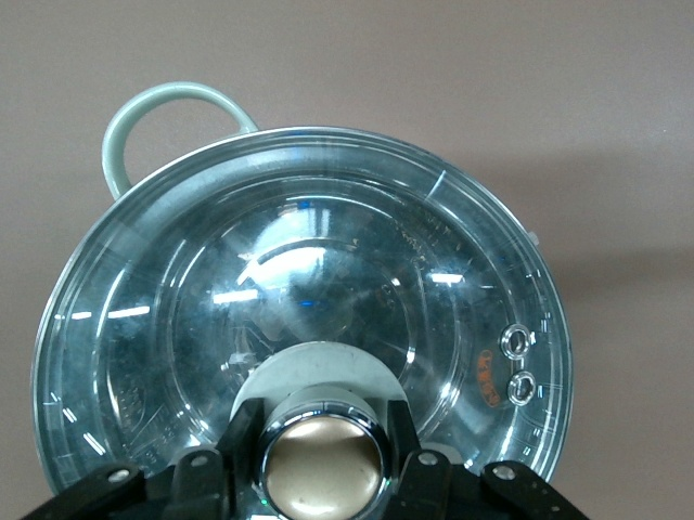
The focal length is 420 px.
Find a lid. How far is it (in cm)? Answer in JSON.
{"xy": [273, 241], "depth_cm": 21.9}
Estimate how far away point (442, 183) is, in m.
0.20
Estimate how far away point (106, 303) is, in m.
0.19
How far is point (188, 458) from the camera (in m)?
0.12
